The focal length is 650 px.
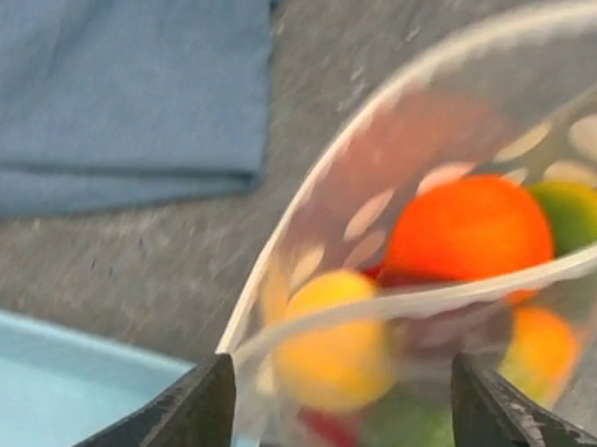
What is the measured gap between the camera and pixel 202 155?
1.508 feet

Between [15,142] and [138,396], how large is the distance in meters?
0.20

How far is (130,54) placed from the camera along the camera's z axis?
513 mm

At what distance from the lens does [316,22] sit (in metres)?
0.54

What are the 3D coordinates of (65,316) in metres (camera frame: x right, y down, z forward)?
(-0.152, 0.062, 0.434)

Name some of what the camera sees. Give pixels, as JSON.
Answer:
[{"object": "bag", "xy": [356, 173]}, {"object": "zipper", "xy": [556, 22]}]

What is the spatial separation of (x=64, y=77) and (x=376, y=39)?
0.785ft

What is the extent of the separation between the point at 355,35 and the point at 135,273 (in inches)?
10.07

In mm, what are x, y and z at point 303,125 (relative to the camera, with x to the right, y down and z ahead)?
(4, -72, 494)

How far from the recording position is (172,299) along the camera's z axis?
435mm

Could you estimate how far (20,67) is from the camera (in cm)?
48.6

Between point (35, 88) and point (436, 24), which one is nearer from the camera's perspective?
point (35, 88)

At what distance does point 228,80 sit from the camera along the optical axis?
1.643 ft

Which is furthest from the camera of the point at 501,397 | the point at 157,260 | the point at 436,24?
the point at 436,24

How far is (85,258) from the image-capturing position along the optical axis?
45.2 cm

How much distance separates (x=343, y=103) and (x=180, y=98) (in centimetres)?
12.1

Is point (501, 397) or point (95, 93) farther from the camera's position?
point (95, 93)

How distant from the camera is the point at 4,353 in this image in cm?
40.6
